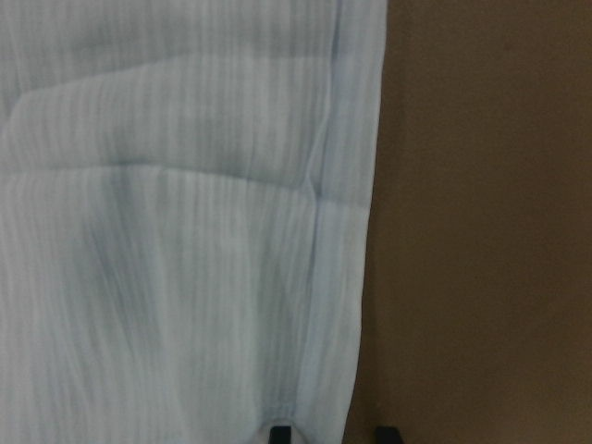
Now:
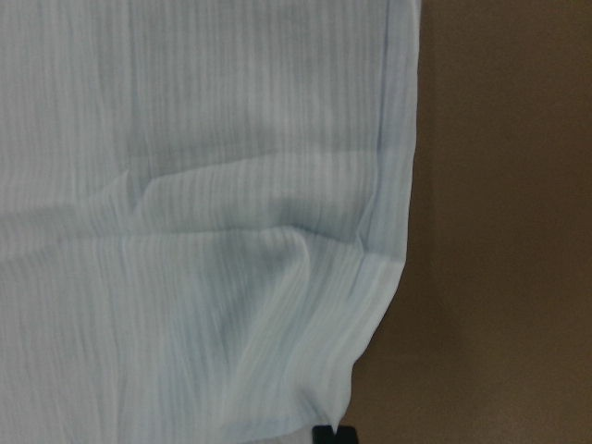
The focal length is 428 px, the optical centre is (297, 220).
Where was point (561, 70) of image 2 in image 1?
out of view
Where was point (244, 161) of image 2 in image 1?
[147, 67]
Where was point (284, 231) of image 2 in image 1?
[202, 167]
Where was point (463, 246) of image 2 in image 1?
[447, 193]
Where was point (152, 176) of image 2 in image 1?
[19, 87]
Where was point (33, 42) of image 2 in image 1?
out of view
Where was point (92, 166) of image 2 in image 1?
out of view
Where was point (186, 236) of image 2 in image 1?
[67, 173]
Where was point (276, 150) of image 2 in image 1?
[191, 52]
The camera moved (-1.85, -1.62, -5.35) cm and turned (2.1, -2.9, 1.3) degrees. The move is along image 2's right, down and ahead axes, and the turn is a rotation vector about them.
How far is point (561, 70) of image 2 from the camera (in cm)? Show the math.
Match in image 1: out of view, so can't triangulate
Estimated depth ≈ 17.7 cm
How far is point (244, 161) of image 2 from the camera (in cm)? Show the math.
Match in image 1: (147, 67)
Lens distortion: small
Without the rotation = (147, 67) rotated by (-2.1, 2.9, -1.3) degrees = (169, 90)
Parallax in x = 169 − 244 = -75 px
Pixels from centre = 169 − 297 = -128 px
Depth = (focal length × move right − pixels from centre × move ahead) ÷ parallax = (428 × (-1.85) − (-128) × (-5.35)) ÷ (-75) = (-791.8 − 684.8) ÷ (-75) = -1476.6 ÷ (-75) = 19.7 cm
